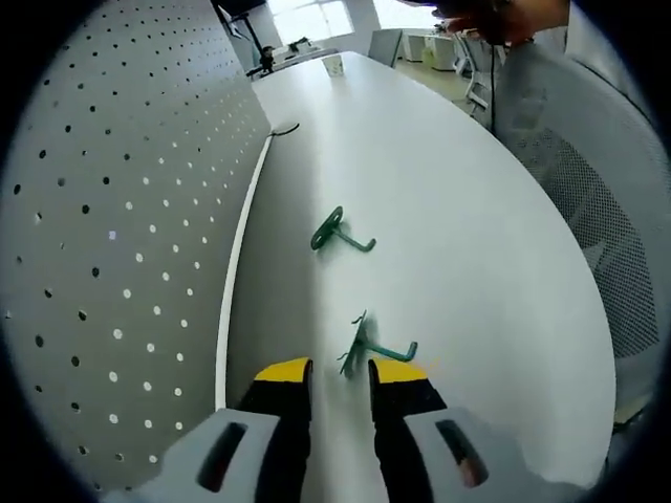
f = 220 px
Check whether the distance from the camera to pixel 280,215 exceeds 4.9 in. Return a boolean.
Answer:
True
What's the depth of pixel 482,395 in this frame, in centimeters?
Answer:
The depth is 10.0 cm.
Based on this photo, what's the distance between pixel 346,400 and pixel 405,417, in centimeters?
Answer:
I get 8.0 cm.
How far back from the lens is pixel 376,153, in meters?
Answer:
The depth is 0.253 m.
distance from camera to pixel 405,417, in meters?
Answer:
0.057 m.
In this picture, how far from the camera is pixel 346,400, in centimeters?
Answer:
About 12.4 cm.
